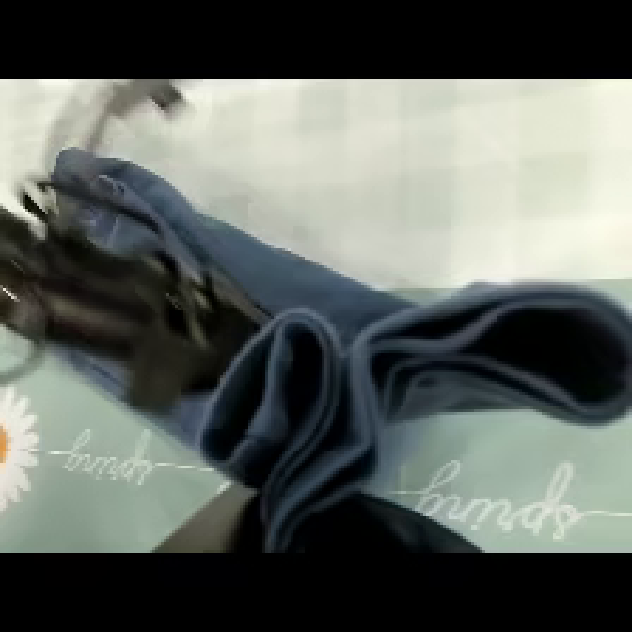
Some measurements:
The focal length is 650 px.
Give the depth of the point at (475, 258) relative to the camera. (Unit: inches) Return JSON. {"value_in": 16.4}
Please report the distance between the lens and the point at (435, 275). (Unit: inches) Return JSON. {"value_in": 16.9}
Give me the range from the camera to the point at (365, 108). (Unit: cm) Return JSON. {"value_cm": 46.2}
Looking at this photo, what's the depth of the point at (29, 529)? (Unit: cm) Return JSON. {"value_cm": 59.0}
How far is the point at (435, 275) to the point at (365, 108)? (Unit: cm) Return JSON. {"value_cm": 13.4}
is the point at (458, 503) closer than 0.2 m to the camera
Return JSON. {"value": false}
